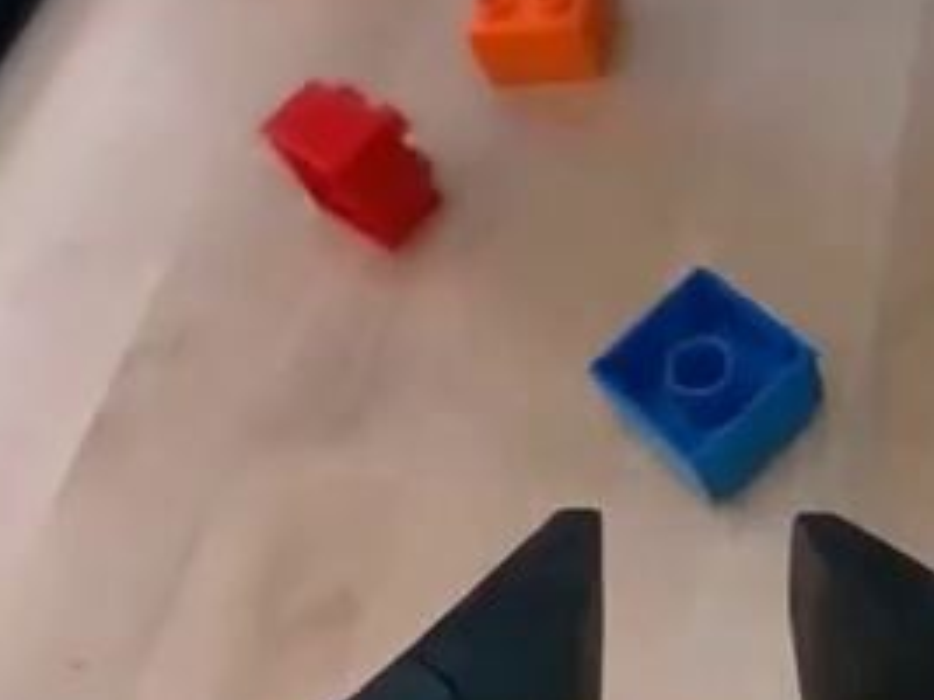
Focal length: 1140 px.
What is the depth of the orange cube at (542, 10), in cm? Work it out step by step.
Actual size ~ 3.6 cm
Endpoints: (473, 10), (613, 10)
Size in the image = 613 - 473 = 140 px
Depth = focal length * actual size / size in the image = 1140 * 3.6 / 140 = 29.3 cm
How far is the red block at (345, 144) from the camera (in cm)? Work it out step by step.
Actual size ~ 4.2 cm
Endpoints: (294, 93), (420, 219)
Size in the image = sqrt((420 - 294)**2 + (219 - 93)**2) = 178 px
Depth = focal length * actual size / size in the image = 1140 * 4.2 / 178 = 26.9 cm
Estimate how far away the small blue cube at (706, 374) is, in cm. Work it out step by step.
Actual size ~ 3.7 cm
Endpoints: (647, 315), (781, 449)
Size in the image = sqrt((781 - 647)**2 + (449 - 315)**2) = 190 px
Depth = focal length * actual size / size in the image = 1140 * 3.7 / 190 = 22.2 cm
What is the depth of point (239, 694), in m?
0.234
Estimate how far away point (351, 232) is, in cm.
29.1
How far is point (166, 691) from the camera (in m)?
0.240
